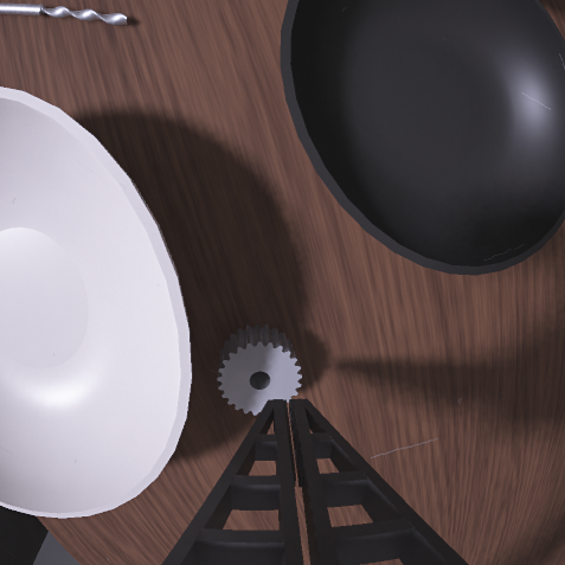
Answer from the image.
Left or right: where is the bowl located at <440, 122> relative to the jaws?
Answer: Right.
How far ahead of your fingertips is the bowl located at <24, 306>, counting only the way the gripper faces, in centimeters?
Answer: Around 2.8 centimeters.
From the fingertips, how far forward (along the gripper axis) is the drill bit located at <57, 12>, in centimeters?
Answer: Around 3.2 centimeters.
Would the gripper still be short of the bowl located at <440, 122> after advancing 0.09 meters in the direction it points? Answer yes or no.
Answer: No.
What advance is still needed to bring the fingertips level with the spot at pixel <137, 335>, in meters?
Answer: Around 0.021 meters.
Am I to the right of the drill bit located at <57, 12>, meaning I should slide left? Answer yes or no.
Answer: Yes.
